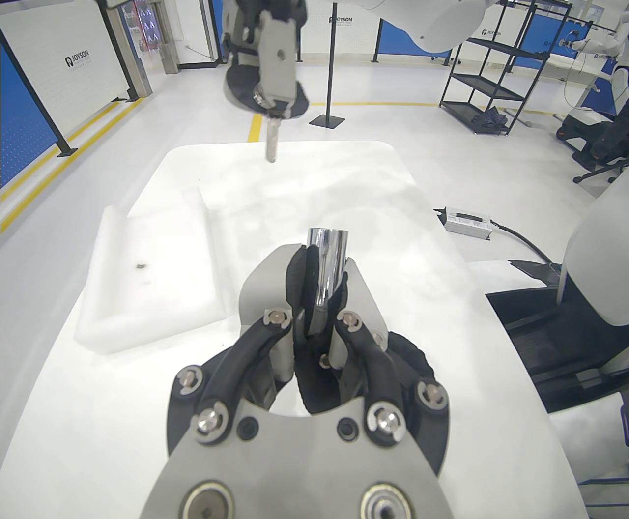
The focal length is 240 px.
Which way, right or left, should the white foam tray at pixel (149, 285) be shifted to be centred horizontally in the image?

right

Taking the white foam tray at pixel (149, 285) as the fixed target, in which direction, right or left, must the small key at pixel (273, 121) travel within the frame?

left

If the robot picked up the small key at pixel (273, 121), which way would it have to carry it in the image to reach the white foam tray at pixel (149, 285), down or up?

down

